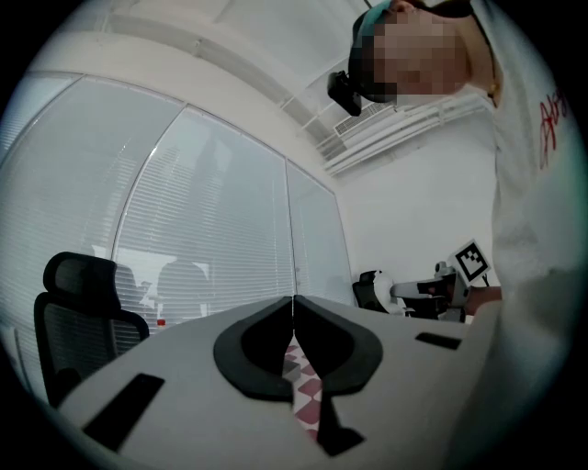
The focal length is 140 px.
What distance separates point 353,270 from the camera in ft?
6.04

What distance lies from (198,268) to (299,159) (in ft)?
5.31

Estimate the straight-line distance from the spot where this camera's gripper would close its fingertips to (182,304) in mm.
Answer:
704

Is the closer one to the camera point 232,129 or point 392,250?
point 232,129

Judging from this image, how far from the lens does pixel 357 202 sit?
2099mm

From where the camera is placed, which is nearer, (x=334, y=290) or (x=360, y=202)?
(x=334, y=290)

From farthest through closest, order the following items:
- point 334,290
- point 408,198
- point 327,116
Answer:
point 327,116
point 408,198
point 334,290

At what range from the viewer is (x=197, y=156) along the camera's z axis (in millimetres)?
718

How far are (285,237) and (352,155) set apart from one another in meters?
1.81

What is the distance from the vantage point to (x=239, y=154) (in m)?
0.97

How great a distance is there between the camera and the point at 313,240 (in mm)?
1371

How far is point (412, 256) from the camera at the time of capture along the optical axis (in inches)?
56.79

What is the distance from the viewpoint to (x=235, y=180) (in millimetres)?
895

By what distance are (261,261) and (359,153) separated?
2.11 metres

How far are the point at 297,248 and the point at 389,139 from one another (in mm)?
2038

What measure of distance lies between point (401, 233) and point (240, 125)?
7.400ft

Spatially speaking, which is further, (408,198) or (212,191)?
(408,198)

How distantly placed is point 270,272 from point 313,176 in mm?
1390

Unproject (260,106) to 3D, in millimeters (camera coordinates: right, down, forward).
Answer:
(-418, -1610, 1363)

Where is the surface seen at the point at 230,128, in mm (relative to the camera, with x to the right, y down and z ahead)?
(-543, -903, 961)

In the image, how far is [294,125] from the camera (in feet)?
6.08

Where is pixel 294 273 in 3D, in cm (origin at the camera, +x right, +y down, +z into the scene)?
(0.7, 31.5, 106.3)

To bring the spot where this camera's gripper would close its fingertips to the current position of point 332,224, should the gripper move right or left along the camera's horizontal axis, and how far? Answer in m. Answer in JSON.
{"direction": "right", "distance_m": 0.493}

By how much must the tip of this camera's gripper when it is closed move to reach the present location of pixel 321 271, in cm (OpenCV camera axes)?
(26.2, 32.3, 121.1)

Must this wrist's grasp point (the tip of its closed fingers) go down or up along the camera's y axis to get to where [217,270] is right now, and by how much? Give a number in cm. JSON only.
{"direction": "down", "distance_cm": 14.5}

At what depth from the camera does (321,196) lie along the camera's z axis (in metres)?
1.75

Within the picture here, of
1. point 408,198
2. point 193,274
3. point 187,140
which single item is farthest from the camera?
point 408,198
